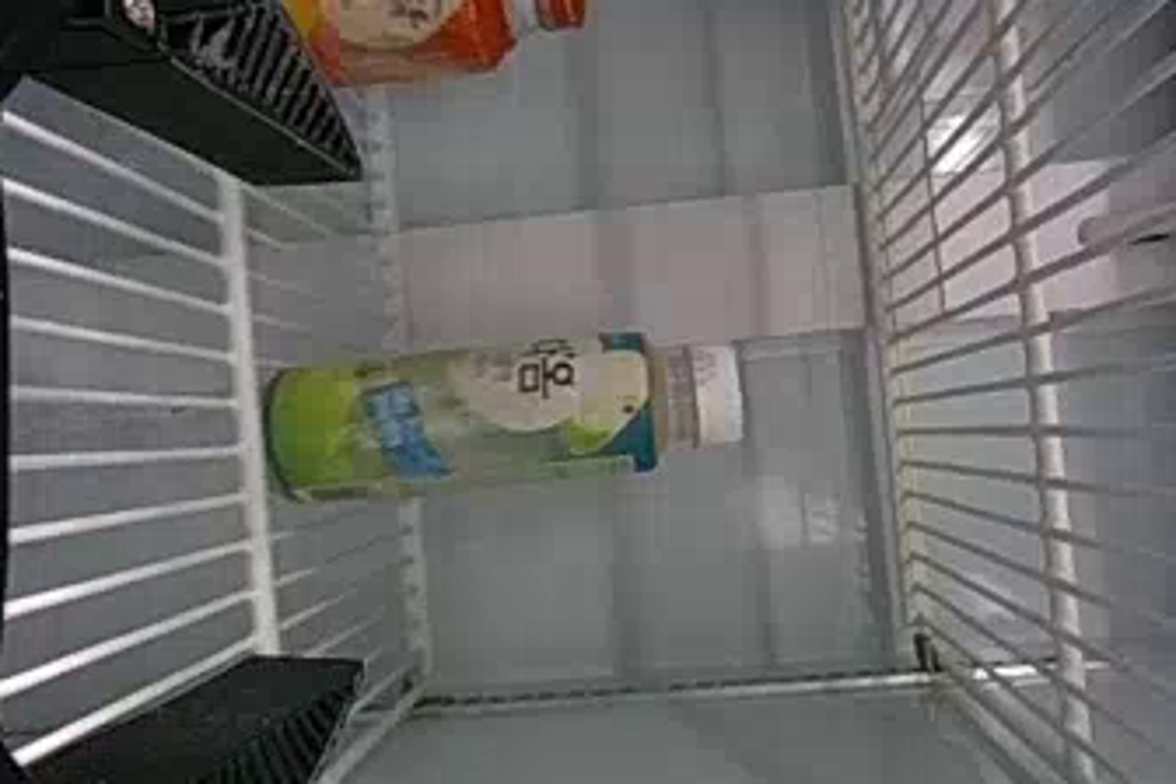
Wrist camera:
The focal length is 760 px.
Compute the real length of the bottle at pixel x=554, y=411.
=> 6.9 inches
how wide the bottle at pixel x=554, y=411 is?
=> 1.9 inches
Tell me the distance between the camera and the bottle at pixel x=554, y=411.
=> 10.8 inches
